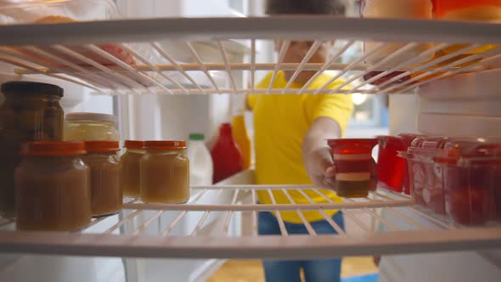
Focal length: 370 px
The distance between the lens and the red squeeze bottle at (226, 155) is 94.7 cm.
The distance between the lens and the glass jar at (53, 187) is 31.0 cm.
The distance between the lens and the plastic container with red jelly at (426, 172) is 38.6 cm.
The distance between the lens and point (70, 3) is 39.0 cm.
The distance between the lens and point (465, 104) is 43.2 cm.
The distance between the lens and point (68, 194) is 31.6 cm.
